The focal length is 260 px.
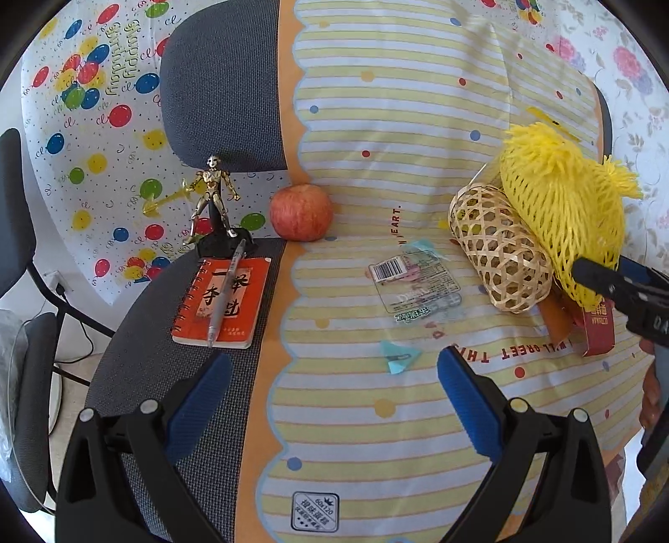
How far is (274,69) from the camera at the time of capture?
21.3 cm

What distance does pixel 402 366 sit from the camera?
7.15 inches

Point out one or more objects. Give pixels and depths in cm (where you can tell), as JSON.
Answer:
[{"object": "striped yellow cloth", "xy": [376, 417], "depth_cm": 15.6}, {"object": "apple", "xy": [300, 213], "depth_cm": 27.6}, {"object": "net", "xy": [560, 209]}, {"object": "red notebook", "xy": [245, 306], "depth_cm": 21.7}, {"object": "small teal scrap", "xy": [399, 359], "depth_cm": 18.7}, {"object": "gold figurine", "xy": [213, 196], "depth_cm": 26.3}]

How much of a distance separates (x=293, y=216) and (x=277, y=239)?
1.97 inches

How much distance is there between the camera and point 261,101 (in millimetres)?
234

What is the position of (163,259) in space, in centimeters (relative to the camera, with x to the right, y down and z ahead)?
(-38.1, -4.9, 48.5)

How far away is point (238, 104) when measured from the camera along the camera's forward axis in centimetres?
23.3

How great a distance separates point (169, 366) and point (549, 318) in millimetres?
342

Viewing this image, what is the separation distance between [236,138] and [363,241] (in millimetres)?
202

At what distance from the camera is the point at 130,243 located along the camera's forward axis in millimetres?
430

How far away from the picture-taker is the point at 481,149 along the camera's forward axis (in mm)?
258

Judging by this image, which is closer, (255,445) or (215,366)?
(215,366)

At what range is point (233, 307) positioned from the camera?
0.216 m

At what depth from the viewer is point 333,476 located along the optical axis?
128mm

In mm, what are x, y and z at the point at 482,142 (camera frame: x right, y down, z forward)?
(189, -176, 252)

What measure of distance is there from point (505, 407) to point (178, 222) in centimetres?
55.0

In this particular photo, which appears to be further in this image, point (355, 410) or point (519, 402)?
point (355, 410)

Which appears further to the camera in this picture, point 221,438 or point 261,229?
point 261,229
